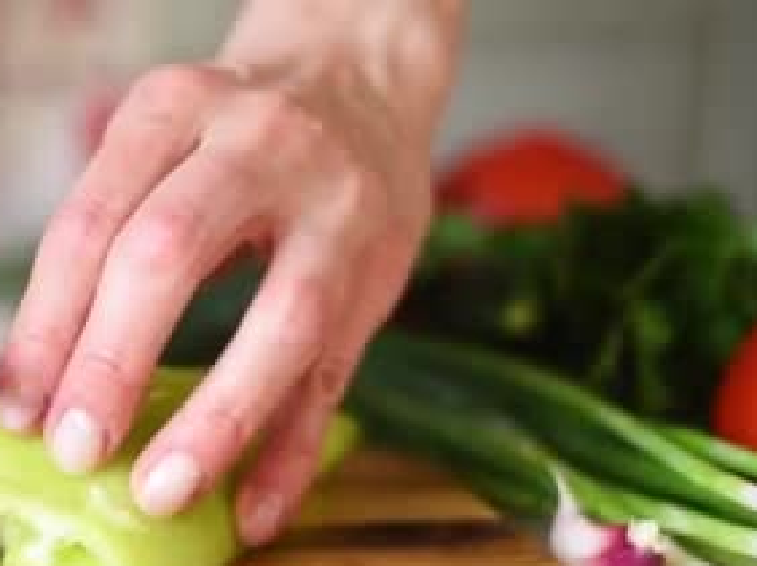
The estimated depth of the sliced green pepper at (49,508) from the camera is 66.2 centimetres.
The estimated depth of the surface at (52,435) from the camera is 65.8 centimetres.
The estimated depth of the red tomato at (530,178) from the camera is 115.0 centimetres.
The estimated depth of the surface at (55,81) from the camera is 114.2 centimetres.
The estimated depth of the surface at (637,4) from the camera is 125.0 centimetres.
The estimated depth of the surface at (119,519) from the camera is 65.9 centimetres.
